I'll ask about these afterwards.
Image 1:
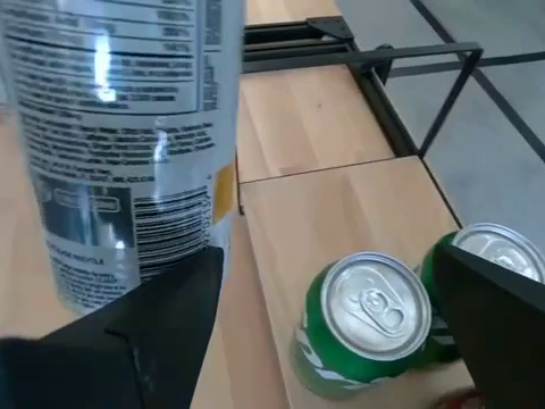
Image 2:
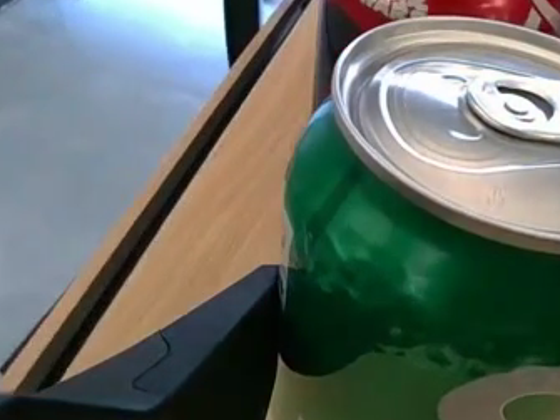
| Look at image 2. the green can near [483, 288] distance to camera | 6.4 cm. |
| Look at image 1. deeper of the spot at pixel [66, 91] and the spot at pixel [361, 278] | The spot at pixel [361, 278]. |
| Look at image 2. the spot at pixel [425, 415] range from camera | 7.7 cm. |
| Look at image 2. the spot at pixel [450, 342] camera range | 6.7 cm. |
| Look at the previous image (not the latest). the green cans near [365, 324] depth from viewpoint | 17.9 cm. |
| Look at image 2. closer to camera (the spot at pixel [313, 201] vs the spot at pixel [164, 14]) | The spot at pixel [313, 201]. |
